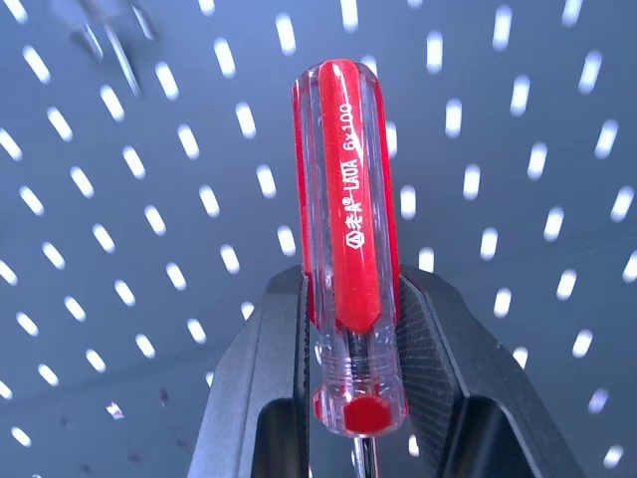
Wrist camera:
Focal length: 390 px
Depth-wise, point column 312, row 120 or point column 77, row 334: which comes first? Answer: Should be point column 312, row 120.
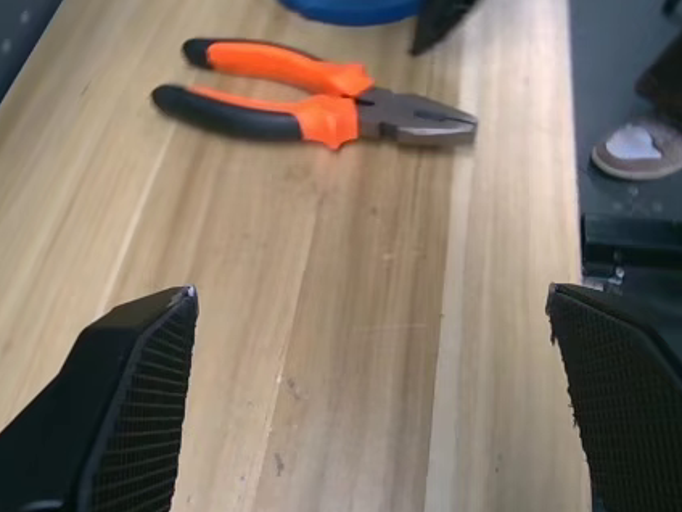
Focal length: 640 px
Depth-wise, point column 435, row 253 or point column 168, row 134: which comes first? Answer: Should be point column 435, row 253.
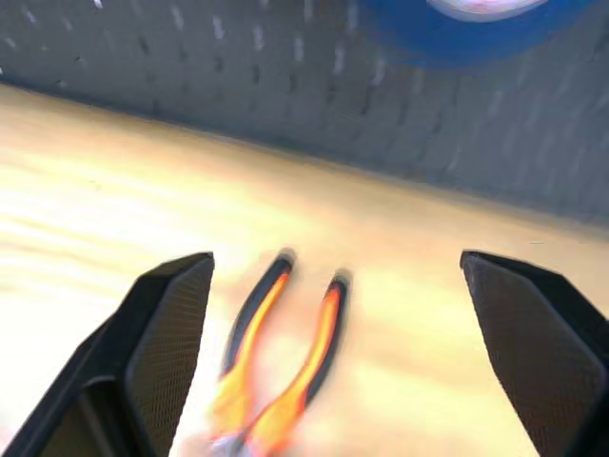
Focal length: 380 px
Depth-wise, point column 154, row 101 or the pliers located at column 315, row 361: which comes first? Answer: Should be the pliers located at column 315, row 361.
